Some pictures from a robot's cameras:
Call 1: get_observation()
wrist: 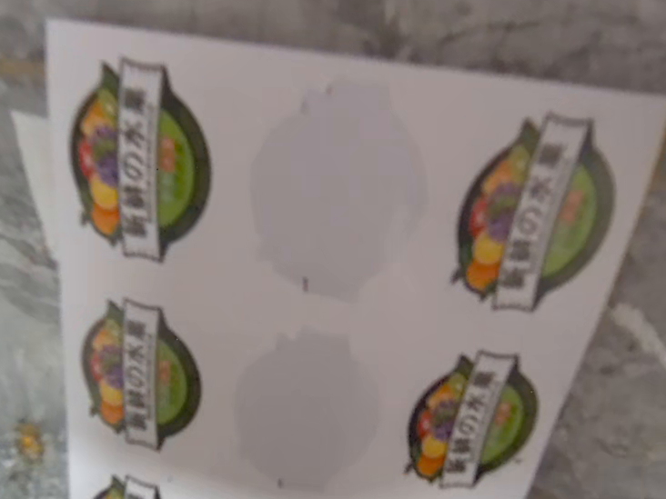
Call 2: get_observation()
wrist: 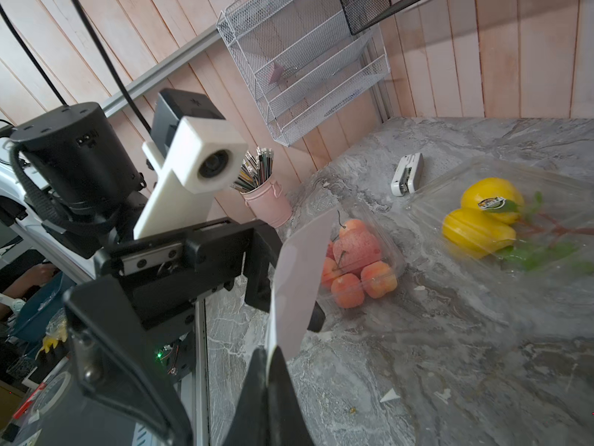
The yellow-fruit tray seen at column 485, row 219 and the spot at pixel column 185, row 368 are 49.0 cm apart.
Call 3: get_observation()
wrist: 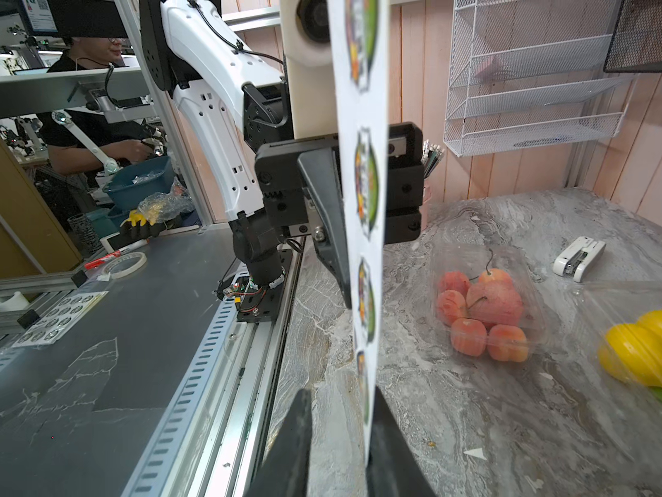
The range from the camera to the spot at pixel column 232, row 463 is 30.9 cm.
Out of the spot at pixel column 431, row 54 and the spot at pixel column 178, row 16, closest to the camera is the spot at pixel column 178, row 16.
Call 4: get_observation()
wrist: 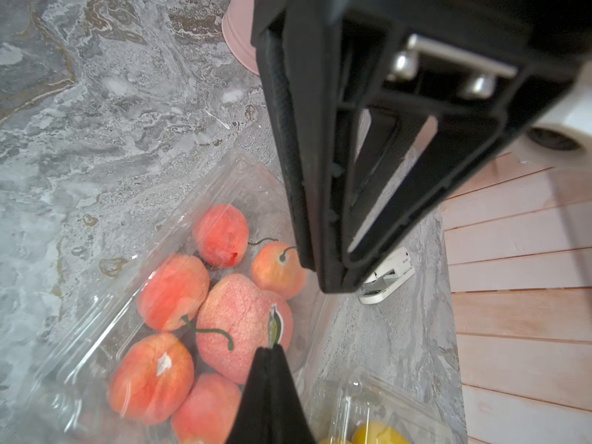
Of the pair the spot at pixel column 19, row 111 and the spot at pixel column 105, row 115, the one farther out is the spot at pixel column 105, row 115.
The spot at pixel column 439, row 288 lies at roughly 45.3 cm from the camera.
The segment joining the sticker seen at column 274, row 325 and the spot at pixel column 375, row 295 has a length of 15.9 cm.
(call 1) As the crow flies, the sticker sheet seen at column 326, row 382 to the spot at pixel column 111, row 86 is 4.8 cm.
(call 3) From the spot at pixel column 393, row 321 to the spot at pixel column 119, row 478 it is 37.0 cm.
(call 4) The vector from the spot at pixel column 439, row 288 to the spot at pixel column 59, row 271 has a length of 50.5 cm.
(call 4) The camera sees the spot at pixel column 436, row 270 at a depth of 46.3 cm.
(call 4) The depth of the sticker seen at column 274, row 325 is 17.5 cm.
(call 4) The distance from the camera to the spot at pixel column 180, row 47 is 24.5 cm.
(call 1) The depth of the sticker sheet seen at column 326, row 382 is 9.1 cm.
